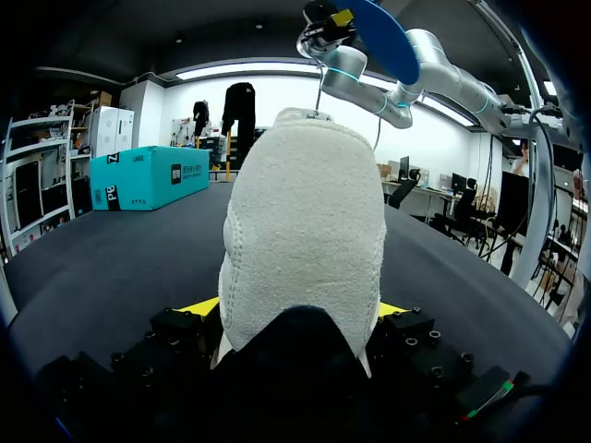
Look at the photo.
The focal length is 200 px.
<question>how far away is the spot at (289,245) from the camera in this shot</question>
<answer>6 centimetres.</answer>
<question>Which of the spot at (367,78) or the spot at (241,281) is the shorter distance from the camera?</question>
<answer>The spot at (241,281).</answer>
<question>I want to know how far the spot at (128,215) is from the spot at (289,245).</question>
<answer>47 centimetres.</answer>
